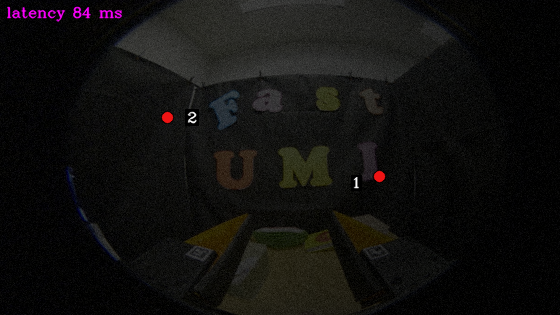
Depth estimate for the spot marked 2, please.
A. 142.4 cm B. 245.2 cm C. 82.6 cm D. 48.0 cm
C
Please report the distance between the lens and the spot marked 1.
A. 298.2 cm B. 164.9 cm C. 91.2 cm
C
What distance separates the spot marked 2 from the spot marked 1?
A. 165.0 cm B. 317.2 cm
A
